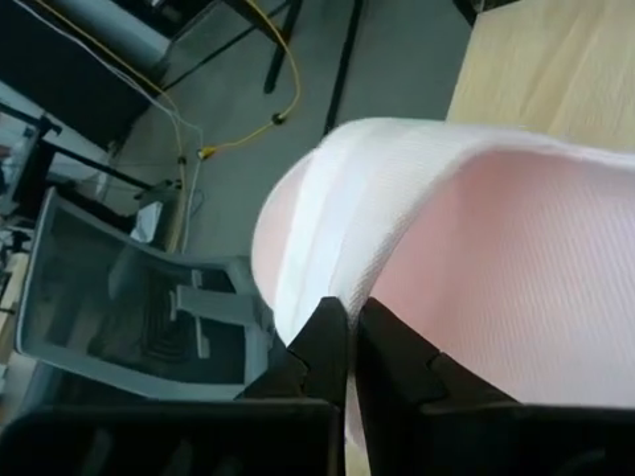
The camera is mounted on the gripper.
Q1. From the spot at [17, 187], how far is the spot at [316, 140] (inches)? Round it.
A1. Just about 72 in.

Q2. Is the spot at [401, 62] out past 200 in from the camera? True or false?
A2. false

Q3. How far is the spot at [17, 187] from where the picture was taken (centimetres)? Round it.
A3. Somewhere near 252 cm.

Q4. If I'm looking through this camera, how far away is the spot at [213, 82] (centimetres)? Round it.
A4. Roughly 355 cm.

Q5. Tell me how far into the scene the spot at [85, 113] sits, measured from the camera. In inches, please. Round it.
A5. That's 154 in.

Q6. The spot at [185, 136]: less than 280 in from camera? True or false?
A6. true

